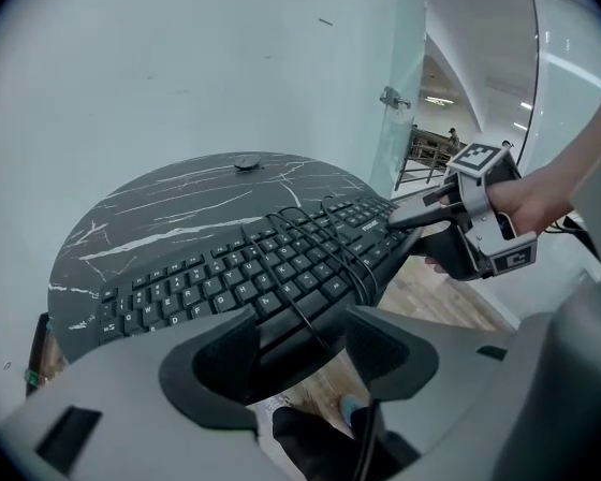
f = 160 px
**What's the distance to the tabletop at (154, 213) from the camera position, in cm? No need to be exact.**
26 centimetres.

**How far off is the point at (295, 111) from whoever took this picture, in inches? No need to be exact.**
Depth: 26 inches.

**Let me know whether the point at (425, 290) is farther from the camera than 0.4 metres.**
yes

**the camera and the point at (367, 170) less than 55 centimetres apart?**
no

